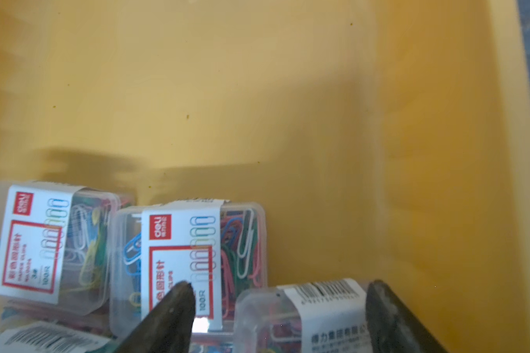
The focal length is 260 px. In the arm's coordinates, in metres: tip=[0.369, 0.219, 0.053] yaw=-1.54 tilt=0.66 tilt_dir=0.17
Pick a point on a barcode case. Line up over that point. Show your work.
Barcode case: at (323, 316)
Going straight down, the gripper lands at: (281, 294)
Gap right in the picture ≈ 0.014 m
Gap up in the picture ≈ -0.005 m
Picture right, in the arm's axes = (cos(yaw), sin(yaw)) = (cos(-1.54), sin(-1.54)) = (0.031, -1.000)
Picture up, in the arm's axes = (-sin(yaw), cos(yaw)) = (1.000, 0.031)
Move = gap right × picture right + gap up × picture up = 0.014 × (0.031, -1.000) + (-0.005) × (1.000, 0.031) = (-0.005, -0.014) m
Target = tip + move = (0.369, 0.219) + (-0.005, -0.014) = (0.364, 0.205) m
Distance to move = √((-0.005)² + (-0.014)²) = 0.015 m
Lined up already (within 0.02 m)? 0.015 < 0.02, so yes
